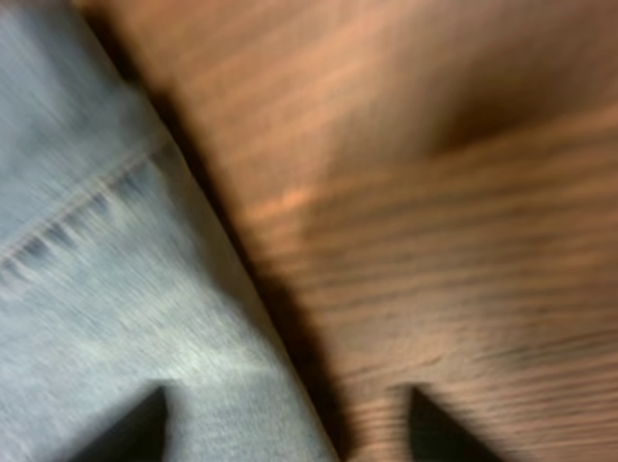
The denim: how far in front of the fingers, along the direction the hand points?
Approximately 73 mm.
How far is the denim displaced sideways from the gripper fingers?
Left: 89 mm.
